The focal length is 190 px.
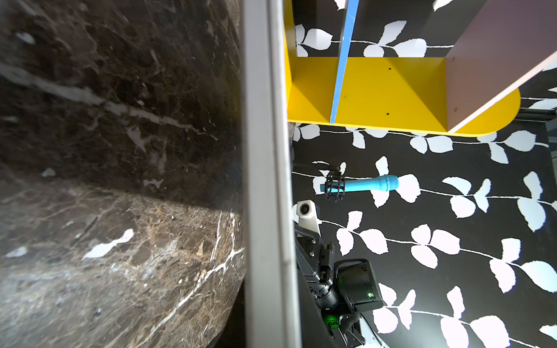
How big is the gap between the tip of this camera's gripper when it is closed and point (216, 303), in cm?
23.9

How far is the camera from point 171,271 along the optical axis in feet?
0.592

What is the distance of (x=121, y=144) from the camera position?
12.2cm

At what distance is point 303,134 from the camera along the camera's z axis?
0.913 meters

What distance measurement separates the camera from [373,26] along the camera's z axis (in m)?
0.573

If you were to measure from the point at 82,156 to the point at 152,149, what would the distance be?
1.74 inches

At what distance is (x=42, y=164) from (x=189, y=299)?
183 millimetres

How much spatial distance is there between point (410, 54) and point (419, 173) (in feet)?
1.351

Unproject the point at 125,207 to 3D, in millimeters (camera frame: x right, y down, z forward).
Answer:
(-98, 24, 130)

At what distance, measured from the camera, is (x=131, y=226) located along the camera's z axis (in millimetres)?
136

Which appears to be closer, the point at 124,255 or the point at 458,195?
the point at 124,255

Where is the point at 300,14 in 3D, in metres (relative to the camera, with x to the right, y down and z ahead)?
(0.080, -0.432, 0.585)

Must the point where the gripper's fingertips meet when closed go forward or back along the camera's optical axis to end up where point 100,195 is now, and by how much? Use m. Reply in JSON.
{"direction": "forward", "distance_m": 0.019}

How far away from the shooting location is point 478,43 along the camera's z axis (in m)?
0.389

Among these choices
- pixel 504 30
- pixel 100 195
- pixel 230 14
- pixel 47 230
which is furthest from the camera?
pixel 504 30

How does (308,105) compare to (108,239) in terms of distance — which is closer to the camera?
(108,239)

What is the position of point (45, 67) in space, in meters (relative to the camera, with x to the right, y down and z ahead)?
(-0.101, -0.042, 0.086)

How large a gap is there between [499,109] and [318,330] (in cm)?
64.9

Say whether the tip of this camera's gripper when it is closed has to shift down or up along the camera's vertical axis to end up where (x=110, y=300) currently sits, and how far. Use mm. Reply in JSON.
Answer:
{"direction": "down", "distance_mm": 29}

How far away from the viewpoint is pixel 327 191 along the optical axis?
2.077ft

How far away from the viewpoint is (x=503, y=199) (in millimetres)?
696

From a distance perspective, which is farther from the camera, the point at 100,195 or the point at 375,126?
the point at 375,126

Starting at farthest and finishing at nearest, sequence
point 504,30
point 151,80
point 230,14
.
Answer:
point 504,30
point 230,14
point 151,80

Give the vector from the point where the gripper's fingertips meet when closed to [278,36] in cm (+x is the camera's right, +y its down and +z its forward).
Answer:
(0.1, -8.7, -3.8)

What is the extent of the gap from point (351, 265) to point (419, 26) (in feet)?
2.079

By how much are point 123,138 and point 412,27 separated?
29.26 inches

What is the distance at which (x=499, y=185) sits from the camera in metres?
0.710
